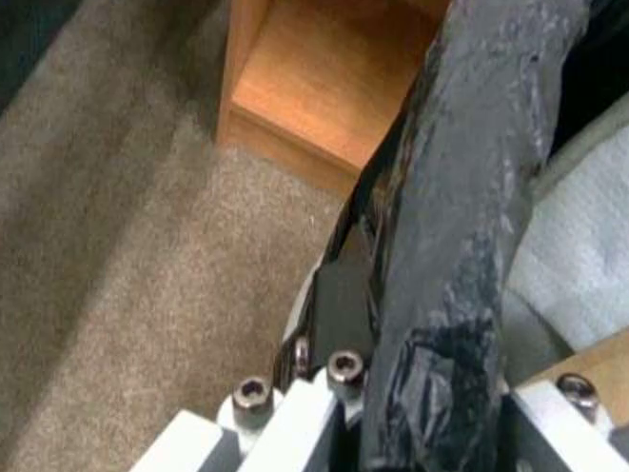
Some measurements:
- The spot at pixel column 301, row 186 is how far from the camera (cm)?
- The spot at pixel column 301, row 186 sits about 64.1 cm away.
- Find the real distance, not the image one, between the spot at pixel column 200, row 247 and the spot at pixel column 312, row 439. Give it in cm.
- Straight line: 51.5 cm.
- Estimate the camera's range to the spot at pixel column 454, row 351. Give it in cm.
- Around 7.4 cm.
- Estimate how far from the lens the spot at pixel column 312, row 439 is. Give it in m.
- The camera is 0.077 m from the spot at pixel column 312, row 439.
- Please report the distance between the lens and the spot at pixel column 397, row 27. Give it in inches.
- Looks like 28.0 in.
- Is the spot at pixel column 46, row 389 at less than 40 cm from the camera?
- nope
